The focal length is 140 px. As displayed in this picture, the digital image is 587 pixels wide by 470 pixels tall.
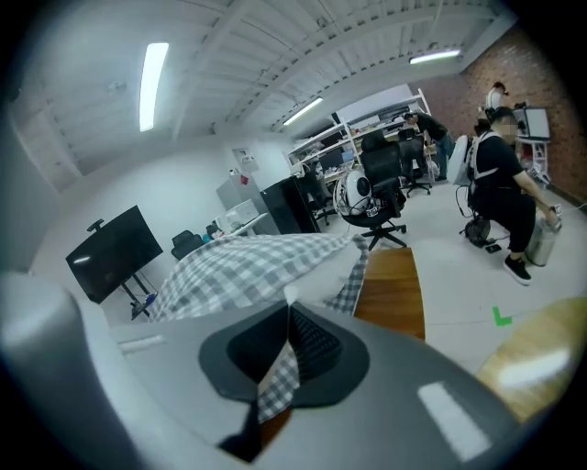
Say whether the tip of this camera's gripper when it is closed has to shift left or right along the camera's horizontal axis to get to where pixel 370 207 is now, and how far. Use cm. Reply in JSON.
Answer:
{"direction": "right", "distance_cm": 70.3}

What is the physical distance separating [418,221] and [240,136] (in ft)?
11.768

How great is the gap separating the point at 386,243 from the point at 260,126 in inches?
154.87

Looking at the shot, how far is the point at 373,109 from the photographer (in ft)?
7.917

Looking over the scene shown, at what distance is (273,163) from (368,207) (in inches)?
110.55

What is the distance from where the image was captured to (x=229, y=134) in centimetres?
247.6

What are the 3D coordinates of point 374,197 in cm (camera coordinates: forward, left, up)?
(113.1, -73.0, 29.5)

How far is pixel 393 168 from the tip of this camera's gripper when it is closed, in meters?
1.428

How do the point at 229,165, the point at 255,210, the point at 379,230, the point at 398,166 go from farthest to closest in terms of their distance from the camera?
1. the point at 229,165
2. the point at 255,210
3. the point at 379,230
4. the point at 398,166

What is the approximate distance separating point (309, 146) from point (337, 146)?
1103 millimetres

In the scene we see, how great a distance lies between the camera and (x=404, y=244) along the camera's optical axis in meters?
1.093

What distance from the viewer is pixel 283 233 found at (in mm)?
1941

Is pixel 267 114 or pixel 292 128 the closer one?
pixel 267 114

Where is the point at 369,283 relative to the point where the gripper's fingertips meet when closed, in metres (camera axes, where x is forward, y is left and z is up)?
(0.161, -0.170, -0.059)

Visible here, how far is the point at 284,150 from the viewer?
3.727 m

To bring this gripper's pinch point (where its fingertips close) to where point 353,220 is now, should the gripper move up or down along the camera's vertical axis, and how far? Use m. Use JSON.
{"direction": "up", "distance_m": 0.149}

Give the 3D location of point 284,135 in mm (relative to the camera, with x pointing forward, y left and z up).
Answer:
(3853, 253, 2962)

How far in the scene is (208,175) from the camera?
2144mm

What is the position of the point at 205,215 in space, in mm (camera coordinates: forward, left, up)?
(2067, 1421, 255)

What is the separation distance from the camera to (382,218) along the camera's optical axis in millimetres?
1043

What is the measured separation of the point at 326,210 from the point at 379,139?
1779mm

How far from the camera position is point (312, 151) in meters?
3.700

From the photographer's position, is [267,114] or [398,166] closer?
[398,166]

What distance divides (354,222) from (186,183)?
8.160ft

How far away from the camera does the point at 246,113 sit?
7.960 feet

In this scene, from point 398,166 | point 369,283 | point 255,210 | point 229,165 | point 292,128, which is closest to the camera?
point 369,283

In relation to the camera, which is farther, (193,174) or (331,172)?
(331,172)
